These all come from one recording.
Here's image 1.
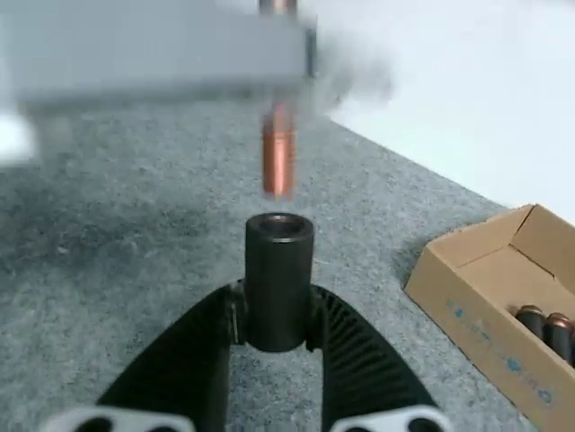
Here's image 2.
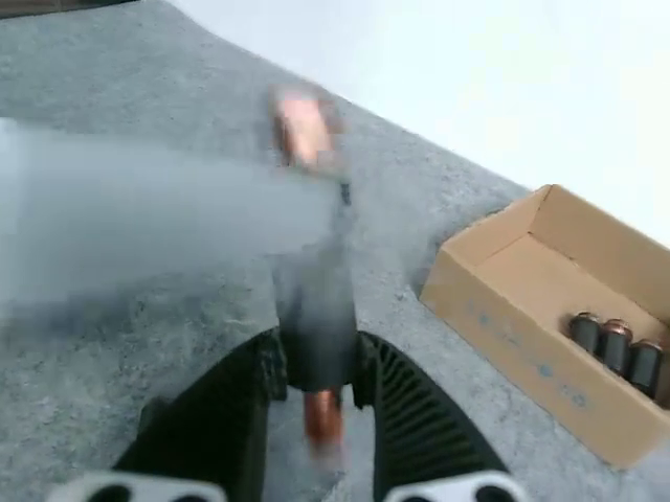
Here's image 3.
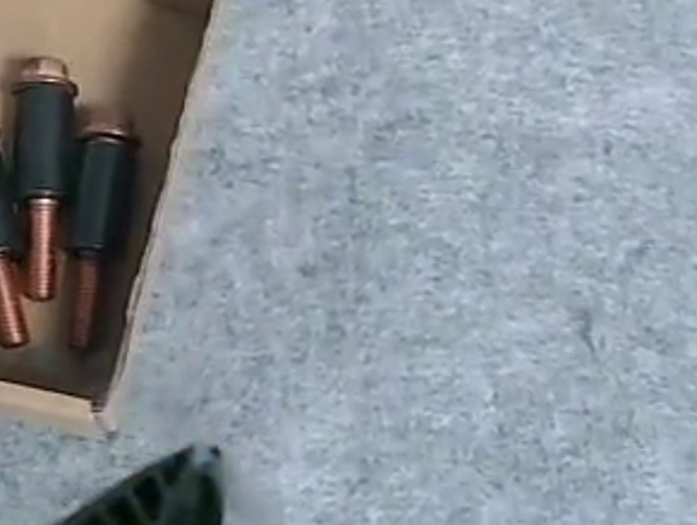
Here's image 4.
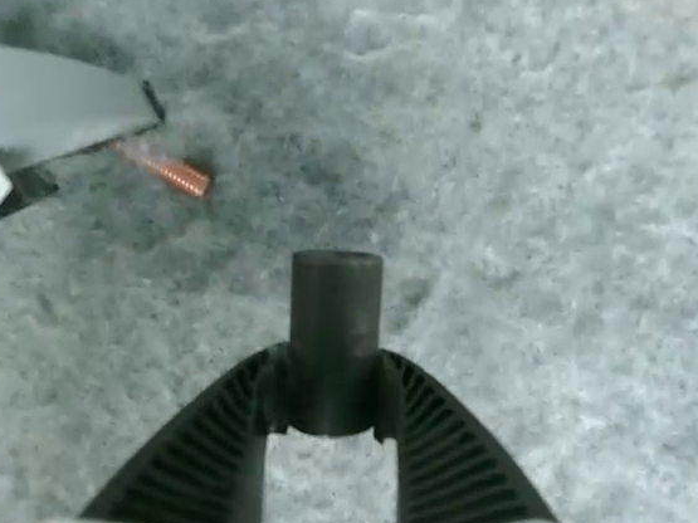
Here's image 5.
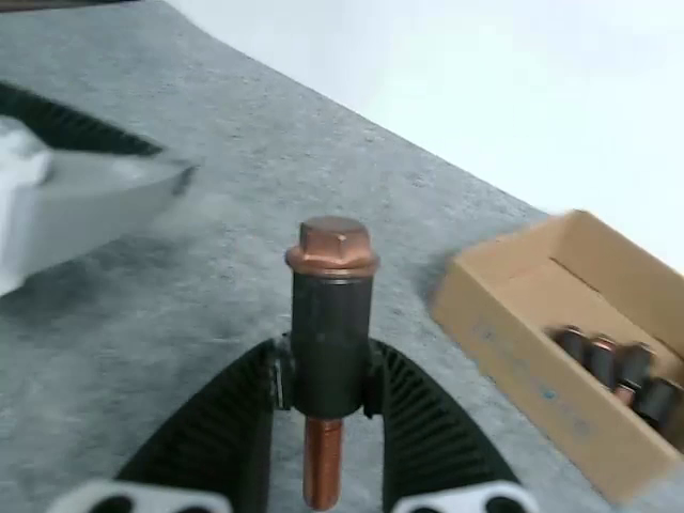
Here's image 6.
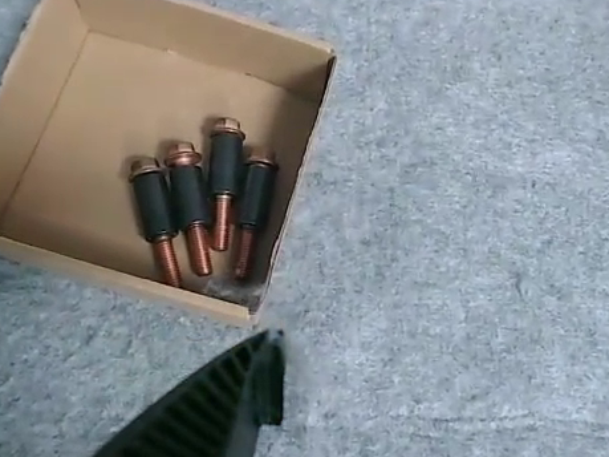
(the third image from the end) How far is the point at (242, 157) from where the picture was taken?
18.0 cm
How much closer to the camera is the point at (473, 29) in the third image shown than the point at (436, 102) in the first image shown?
8.7 cm
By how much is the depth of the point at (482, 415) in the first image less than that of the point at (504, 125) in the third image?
11.6 cm
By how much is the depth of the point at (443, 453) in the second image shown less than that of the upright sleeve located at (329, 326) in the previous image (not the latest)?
2.8 cm
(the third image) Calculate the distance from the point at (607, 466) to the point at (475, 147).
11.0 cm
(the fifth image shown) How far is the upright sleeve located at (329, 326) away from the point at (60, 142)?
11.1 cm
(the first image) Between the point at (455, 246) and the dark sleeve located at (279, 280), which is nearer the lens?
The dark sleeve located at (279, 280)
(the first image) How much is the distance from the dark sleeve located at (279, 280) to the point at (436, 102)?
40.9 cm
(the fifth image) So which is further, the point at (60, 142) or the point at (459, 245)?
The point at (459, 245)
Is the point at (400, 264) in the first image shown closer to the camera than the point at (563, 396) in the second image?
No
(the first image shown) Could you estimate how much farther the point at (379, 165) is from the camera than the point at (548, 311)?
15.2 cm
